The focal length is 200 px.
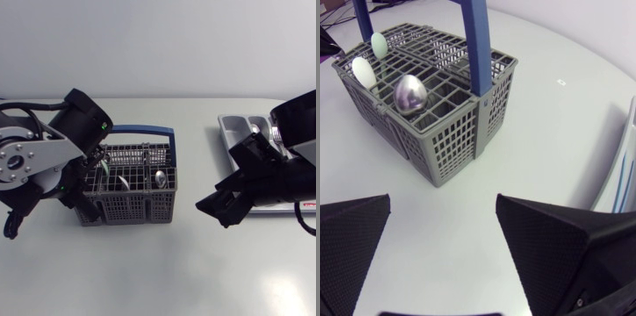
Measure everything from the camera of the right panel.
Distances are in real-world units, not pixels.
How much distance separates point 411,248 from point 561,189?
209 millimetres

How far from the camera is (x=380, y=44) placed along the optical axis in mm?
194

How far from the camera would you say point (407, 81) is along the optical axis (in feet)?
0.47

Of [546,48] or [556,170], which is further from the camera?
[546,48]

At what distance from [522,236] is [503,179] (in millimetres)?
182

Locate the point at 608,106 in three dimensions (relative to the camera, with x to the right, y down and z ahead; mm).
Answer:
(285, -103, 353)

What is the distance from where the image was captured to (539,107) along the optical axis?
33.5 centimetres

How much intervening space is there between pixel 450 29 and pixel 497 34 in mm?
140

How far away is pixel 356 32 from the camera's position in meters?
0.52

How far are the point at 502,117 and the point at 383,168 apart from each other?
0.606 ft

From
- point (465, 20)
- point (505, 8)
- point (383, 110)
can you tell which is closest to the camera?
point (465, 20)

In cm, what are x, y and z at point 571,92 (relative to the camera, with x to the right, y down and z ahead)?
(19.7, -12.9, 36.3)

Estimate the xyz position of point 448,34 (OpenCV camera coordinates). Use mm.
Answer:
(-35, -168, 234)

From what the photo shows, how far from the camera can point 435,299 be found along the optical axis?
0.18 m

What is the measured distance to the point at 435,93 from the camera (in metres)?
0.17

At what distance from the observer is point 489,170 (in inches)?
10.60

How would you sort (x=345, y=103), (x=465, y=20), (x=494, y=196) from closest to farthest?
(x=465, y=20)
(x=494, y=196)
(x=345, y=103)

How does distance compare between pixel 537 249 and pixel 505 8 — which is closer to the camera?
pixel 537 249

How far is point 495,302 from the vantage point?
0.606 ft

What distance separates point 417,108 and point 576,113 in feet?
0.99

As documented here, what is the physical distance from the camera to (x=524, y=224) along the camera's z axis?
82 mm

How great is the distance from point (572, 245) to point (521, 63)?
42.8 cm
